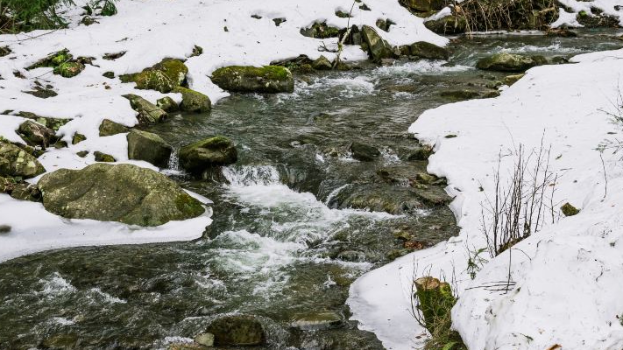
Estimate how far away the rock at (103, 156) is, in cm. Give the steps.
Endpoints: (94, 156), (115, 159)
Physical size ~ 33.0 cm
Size in the image = sqrt((115 - 94)**2 + (159 - 156)**2) = 21 px
Focal length ~ 510 px
Distance = focal length * physical size / size in the image = 510 * 33.0 / 21 = 801.4 cm
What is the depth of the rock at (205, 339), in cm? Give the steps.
Endpoints: (194, 339), (214, 339)
Physical size ~ 17.0 cm
Size in the image = 214 - 194 = 20 px
Distance = focal length * physical size / size in the image = 510 * 17.0 / 20 = 433.5 cm
